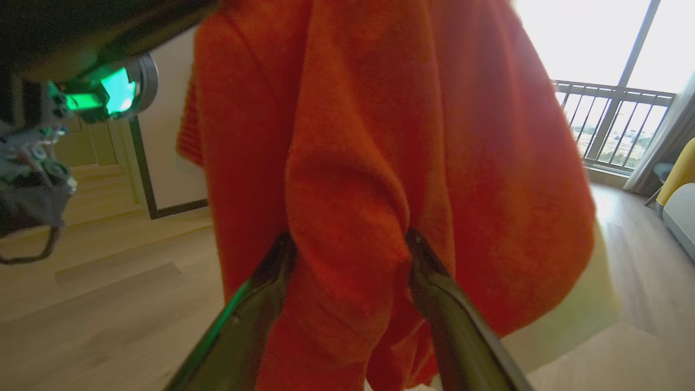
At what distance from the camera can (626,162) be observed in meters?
2.754

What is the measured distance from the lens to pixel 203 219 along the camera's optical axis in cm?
128.0

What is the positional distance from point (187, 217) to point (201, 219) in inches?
2.87

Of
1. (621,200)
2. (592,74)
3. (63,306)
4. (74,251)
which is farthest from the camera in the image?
(592,74)

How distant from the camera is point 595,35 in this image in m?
2.678

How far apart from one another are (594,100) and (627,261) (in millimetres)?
2401

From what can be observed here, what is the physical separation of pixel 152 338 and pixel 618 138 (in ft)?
13.495

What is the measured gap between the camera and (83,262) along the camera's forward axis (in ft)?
3.043

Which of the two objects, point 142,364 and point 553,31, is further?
point 553,31

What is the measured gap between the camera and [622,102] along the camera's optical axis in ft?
8.757

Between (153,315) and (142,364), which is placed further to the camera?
(153,315)

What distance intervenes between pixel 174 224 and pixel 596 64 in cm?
405.9

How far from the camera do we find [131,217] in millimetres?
1220

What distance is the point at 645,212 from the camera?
2.029 m

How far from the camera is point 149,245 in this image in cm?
104.9

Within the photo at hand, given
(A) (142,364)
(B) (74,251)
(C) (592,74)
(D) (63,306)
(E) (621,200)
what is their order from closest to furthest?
(A) (142,364) → (D) (63,306) → (B) (74,251) → (E) (621,200) → (C) (592,74)

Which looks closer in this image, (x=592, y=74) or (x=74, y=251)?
(x=74, y=251)

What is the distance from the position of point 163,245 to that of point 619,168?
4043mm

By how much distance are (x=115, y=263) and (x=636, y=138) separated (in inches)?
169.07

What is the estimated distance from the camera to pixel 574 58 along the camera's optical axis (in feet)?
9.298

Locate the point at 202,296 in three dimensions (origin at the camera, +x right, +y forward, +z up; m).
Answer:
(-0.451, 0.835, -0.322)

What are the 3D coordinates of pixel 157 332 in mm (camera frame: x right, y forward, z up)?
(-507, 703, -371)

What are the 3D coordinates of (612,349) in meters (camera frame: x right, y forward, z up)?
(0.821, 0.788, -0.480)
